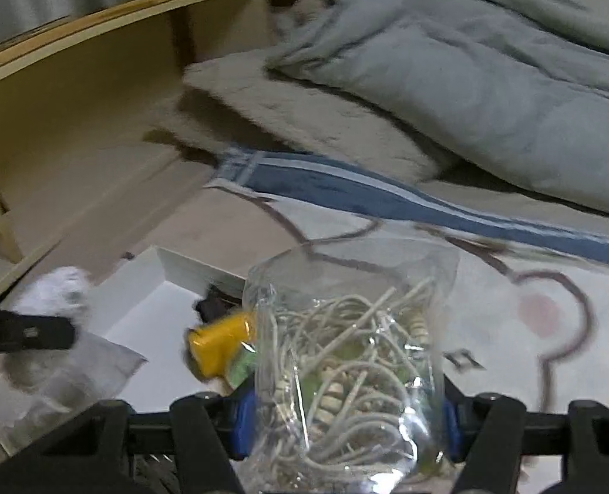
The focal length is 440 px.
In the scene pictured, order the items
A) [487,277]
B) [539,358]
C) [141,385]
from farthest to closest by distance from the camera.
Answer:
[487,277]
[141,385]
[539,358]

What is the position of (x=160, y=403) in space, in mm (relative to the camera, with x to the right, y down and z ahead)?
(-132, 137, 362)

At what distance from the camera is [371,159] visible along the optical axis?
59.3cm

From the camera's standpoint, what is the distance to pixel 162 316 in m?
0.451

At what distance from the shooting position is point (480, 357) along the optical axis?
0.362 metres

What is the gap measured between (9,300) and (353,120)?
0.553 m

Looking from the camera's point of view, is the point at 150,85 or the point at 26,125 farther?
the point at 150,85

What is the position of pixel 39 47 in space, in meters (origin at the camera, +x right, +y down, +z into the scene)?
(-0.379, -0.282, 0.487)

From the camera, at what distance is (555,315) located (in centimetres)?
36.4

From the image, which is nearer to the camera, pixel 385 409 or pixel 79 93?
pixel 385 409

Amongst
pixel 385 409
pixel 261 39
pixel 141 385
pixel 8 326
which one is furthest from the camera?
pixel 261 39

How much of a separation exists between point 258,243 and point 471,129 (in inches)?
12.75

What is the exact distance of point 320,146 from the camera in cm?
59.6

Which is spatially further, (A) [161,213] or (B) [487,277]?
(A) [161,213]

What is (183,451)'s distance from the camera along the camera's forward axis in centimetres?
7.0

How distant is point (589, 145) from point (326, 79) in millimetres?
383

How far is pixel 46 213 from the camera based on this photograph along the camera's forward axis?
25.69 inches

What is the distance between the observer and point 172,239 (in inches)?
20.98

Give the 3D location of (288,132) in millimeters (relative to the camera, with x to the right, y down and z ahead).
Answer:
(-24, -161, 608)

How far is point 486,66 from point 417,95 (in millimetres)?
130

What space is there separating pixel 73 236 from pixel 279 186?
32.8cm

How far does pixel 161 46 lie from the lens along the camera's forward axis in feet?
3.133

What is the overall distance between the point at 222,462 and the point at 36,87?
0.904 m
